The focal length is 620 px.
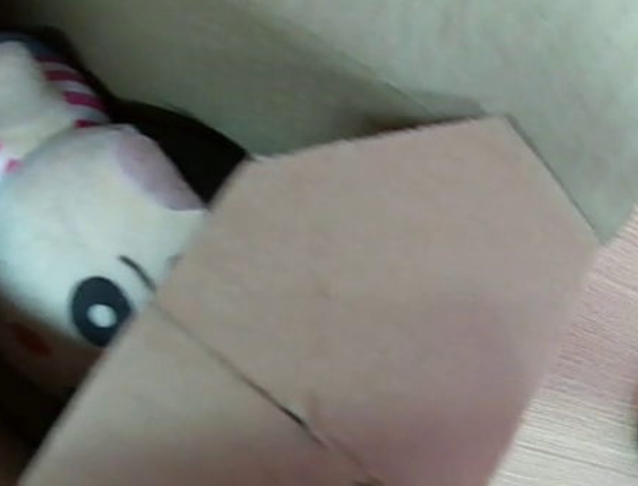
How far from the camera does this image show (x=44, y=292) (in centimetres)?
15.7

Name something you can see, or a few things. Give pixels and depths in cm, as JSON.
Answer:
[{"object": "soft toy", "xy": [65, 238], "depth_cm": 15.5}]

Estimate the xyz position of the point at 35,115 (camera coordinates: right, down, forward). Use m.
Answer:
(-0.084, -0.041, 0.168)

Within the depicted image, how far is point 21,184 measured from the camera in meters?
0.160

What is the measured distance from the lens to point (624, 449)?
0.271 m

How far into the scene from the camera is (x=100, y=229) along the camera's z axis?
15.6cm

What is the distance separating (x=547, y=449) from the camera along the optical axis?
26.6 cm

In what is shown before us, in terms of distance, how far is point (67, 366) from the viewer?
0.543ft

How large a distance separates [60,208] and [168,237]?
3.2cm

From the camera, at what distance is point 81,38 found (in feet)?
0.635

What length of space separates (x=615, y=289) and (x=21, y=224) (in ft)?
0.920

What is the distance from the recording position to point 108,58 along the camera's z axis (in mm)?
197

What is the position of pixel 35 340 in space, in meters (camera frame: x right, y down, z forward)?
(-0.083, 0.027, 0.164)

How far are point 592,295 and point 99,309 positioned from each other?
243 millimetres
